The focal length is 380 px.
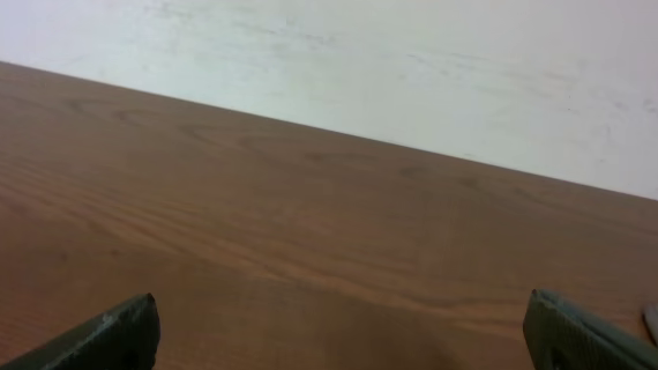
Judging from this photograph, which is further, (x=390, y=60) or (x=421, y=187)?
(x=390, y=60)

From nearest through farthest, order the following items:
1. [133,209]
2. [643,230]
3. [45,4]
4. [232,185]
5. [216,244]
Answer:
[216,244] → [133,209] → [232,185] → [643,230] → [45,4]

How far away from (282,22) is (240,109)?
159 mm

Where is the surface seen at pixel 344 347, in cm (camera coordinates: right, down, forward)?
(1.2, 12.1, 27.8)

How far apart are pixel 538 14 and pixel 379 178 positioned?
0.295 m

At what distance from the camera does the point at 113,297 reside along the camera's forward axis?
0.289 m

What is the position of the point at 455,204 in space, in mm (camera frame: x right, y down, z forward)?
(161, 24, 472)

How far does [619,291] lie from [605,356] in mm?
395

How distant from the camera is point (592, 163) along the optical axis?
541mm

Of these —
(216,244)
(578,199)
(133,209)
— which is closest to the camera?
(216,244)

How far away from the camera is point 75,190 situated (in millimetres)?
397

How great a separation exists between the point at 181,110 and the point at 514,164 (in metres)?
0.533

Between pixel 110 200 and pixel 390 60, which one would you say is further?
pixel 390 60

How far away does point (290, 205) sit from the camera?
1.391ft

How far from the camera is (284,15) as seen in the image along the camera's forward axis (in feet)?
1.802

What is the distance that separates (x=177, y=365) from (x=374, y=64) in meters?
0.454

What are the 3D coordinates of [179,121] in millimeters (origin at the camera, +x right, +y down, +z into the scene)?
(-226, -95, 572)

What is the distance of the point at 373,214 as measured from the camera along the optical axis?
429mm

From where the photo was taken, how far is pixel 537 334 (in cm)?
8.9

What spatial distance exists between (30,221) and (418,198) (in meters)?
0.408

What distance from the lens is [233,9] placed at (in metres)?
0.564

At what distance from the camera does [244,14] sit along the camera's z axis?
56.2cm

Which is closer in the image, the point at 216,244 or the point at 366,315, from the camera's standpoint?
the point at 366,315
